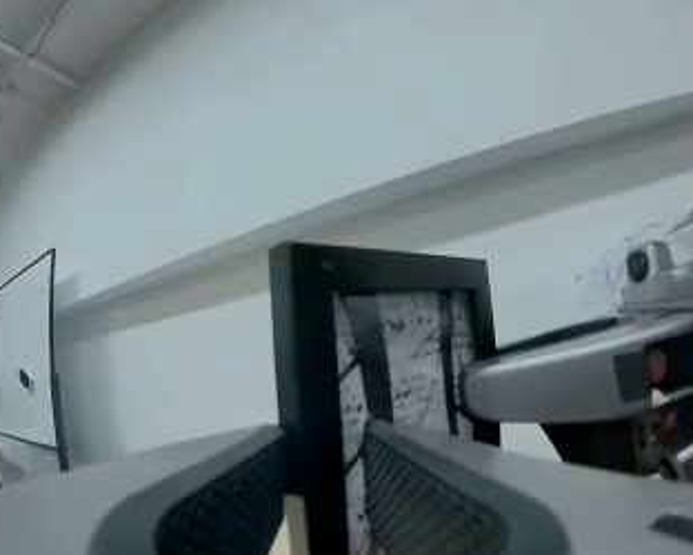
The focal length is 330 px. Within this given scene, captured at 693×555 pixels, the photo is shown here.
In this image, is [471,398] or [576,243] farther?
[576,243]

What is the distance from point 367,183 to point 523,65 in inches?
20.06

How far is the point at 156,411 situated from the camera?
47.53 inches

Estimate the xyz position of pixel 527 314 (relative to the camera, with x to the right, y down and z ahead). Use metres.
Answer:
(0.443, 0.091, 0.771)

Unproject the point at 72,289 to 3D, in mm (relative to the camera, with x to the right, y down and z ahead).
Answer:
(-1299, 68, 1301)

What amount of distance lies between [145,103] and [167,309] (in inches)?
38.17

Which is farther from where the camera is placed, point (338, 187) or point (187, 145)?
point (187, 145)

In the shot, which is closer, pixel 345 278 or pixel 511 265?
pixel 345 278

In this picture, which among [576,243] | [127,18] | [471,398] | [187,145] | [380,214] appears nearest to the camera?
[471,398]

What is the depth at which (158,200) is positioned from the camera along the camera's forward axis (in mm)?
1128

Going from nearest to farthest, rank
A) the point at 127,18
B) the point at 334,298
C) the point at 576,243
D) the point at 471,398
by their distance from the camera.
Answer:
the point at 334,298 → the point at 471,398 → the point at 576,243 → the point at 127,18

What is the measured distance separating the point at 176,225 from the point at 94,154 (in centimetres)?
91.0

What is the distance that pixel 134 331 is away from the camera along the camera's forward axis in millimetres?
1309

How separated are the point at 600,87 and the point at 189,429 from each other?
5.453 ft

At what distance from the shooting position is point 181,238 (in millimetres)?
1051

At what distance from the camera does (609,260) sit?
69.1 cm

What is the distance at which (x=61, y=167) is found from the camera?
1559 mm

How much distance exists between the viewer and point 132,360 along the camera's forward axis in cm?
129.6

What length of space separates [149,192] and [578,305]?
1.45 metres

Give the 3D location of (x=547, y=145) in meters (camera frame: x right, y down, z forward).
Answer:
(0.505, -0.324, 0.739)

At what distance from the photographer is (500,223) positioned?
818 millimetres

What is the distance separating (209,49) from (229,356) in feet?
4.09

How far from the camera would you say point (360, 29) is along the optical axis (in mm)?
904
